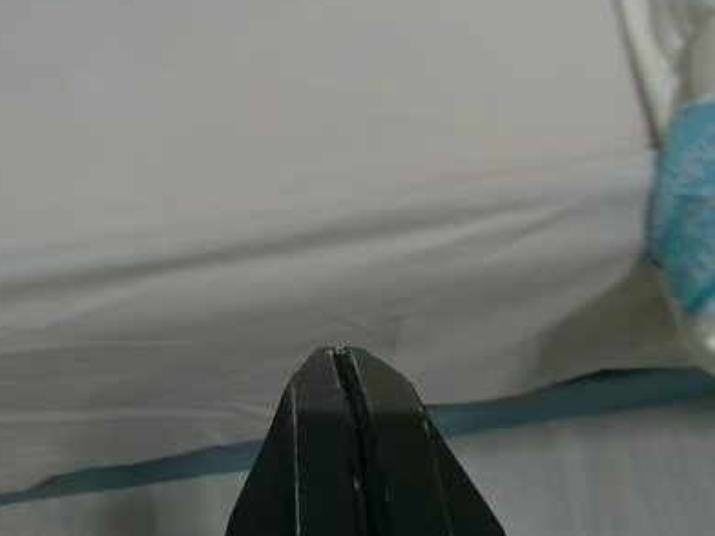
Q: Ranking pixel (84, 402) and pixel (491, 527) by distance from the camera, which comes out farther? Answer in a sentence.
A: In terms of distance to the camera, between pixel (84, 402) and pixel (491, 527) the larger belongs to pixel (84, 402).
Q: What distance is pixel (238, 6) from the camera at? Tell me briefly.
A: Measured from the camera, pixel (238, 6) is 39.2 centimetres away.
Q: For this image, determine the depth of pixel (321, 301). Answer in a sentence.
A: Seen from the camera, pixel (321, 301) lies at a depth of 35.1 centimetres.
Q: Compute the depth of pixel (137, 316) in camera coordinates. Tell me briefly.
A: Pixel (137, 316) lies at roughly 33.3 centimetres from the camera.
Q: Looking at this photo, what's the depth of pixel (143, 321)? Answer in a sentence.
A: From the viewpoint of this photo, pixel (143, 321) is 33.6 centimetres away.
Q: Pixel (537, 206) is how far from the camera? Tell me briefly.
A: The depth at pixel (537, 206) is 35.6 centimetres.
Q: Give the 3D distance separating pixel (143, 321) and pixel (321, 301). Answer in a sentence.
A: The actual distance between pixel (143, 321) and pixel (321, 301) is close to 8.4 centimetres.
